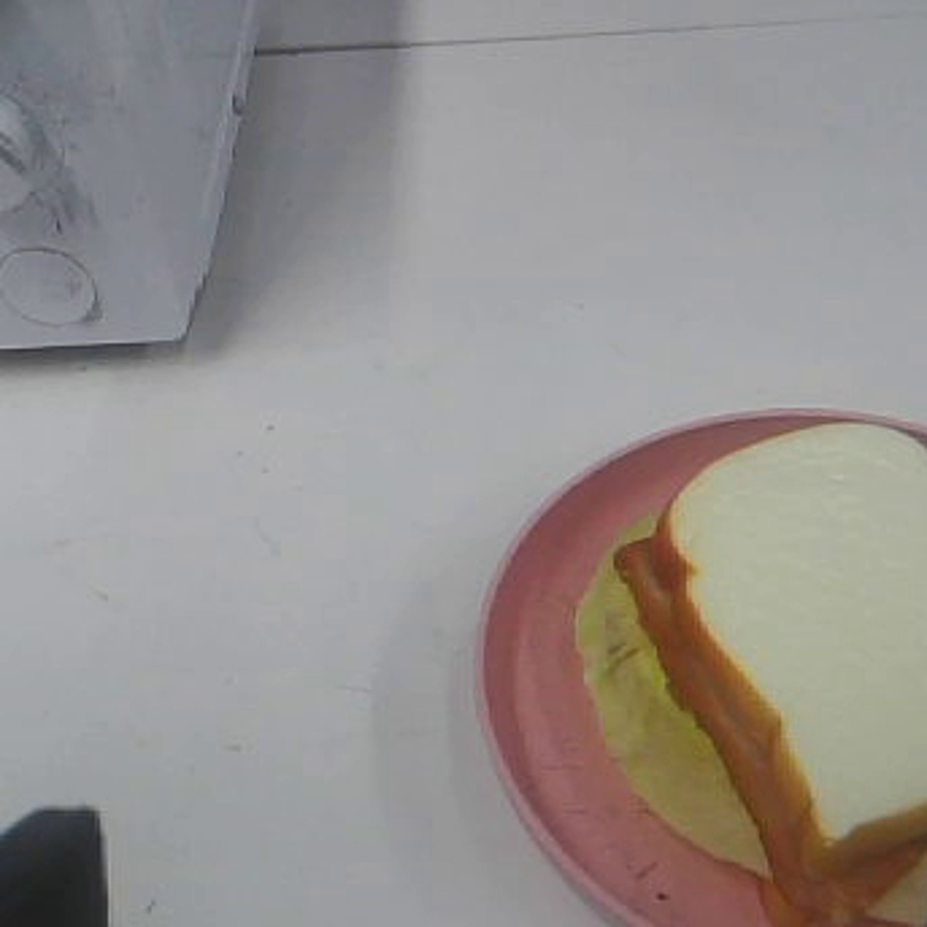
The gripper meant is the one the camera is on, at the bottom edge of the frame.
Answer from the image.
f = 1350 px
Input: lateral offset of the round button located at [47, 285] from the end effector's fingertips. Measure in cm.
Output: I'd say 16.5 cm left.
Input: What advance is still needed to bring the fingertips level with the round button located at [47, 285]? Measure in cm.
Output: 40.6 cm forward.
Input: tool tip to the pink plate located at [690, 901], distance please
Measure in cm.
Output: About 26.2 cm.
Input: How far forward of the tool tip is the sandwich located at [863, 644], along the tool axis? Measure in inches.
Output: Estimated 9.2 in.
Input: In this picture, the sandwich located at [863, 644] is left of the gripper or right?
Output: The answer is right.
